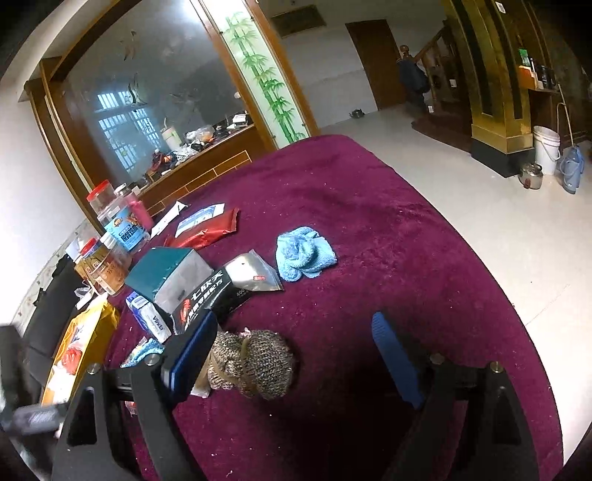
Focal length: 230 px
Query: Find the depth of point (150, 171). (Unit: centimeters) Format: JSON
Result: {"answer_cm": 124.1}
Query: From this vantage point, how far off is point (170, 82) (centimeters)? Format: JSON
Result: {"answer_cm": 94.4}
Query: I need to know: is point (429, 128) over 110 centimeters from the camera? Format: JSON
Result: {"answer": true}
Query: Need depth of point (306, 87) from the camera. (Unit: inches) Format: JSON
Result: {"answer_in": 133.1}
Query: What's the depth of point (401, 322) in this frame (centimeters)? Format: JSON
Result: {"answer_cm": 14.8}
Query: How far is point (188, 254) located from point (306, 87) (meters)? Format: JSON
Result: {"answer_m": 4.300}
